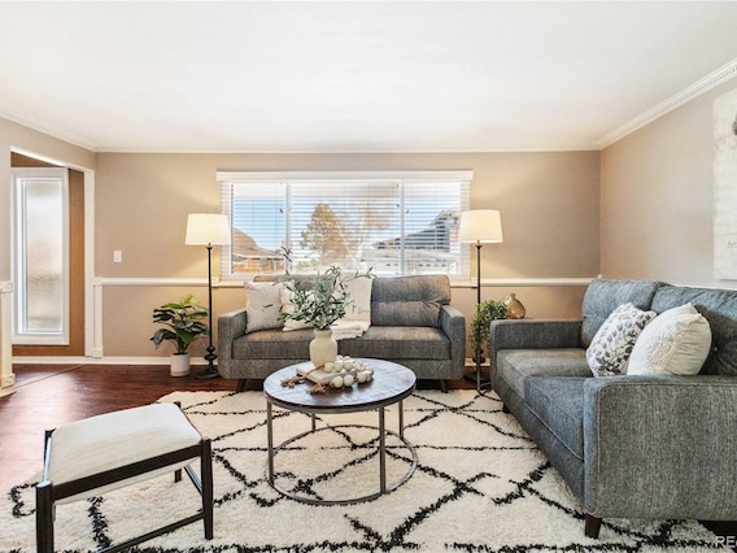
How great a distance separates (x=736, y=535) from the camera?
4.79 feet

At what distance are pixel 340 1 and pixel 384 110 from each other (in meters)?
1.32

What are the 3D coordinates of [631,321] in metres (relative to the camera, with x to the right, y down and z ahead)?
(1.34, 0.23, 1.95)

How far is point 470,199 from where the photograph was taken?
13.5 feet

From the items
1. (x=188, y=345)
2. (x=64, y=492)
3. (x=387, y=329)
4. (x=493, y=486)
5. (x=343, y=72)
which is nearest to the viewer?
(x=64, y=492)

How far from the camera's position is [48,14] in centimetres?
198

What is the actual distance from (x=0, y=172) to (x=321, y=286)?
3107 mm

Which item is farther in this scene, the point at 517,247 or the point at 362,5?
the point at 517,247

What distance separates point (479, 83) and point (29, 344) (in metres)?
5.19

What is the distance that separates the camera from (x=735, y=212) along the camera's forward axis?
2357mm

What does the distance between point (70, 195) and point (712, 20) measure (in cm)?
551

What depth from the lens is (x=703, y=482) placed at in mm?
1340

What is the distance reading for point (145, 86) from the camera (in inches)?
109

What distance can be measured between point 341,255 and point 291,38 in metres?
2.30

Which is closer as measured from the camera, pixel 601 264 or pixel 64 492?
pixel 64 492

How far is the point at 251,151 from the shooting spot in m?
4.24

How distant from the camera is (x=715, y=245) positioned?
8.24 ft

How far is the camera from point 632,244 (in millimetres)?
3478

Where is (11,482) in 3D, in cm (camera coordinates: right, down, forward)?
(-174, 101, 200)

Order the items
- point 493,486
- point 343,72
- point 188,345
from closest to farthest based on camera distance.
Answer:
point 493,486 → point 343,72 → point 188,345

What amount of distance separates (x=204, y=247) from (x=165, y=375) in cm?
134

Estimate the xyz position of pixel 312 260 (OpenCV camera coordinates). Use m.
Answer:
(-0.59, -0.17, 4.19)

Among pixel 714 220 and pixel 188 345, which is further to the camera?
pixel 188 345
